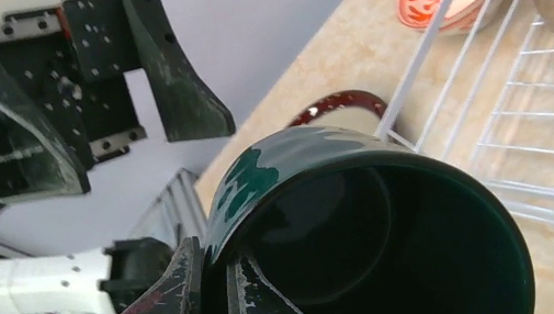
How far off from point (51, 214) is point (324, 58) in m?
0.526

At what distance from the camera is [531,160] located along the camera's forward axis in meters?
0.405

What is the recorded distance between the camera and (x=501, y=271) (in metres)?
0.143

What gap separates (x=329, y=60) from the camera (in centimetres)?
67.6

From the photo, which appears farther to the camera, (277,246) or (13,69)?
(13,69)

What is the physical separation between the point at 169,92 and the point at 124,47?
1.83 inches

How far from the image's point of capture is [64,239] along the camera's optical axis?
0.820 metres

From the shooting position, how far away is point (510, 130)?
431 millimetres

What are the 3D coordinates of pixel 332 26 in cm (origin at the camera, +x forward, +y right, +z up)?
(71.1, 7.9, 18.8)

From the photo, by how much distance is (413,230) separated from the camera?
0.180 meters

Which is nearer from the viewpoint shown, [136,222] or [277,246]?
[277,246]

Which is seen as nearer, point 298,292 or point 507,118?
point 298,292

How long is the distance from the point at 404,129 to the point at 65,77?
0.355 m

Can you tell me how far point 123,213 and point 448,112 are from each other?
58.7 centimetres

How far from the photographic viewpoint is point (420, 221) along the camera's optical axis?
0.176 m

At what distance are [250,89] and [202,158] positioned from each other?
150 millimetres

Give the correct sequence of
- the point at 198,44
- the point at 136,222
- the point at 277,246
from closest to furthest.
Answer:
the point at 277,246 < the point at 198,44 < the point at 136,222

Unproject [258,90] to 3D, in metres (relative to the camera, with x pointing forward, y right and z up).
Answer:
(0.813, -0.034, 0.112)

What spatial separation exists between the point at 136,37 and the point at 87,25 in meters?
0.030

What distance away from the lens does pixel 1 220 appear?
2.488 ft

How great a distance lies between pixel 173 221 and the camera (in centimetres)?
77.0

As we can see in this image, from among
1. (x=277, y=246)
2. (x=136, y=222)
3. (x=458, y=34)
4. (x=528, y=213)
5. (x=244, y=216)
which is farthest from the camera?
(x=136, y=222)

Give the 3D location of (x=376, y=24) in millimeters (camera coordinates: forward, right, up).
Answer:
(638, 127, 170)
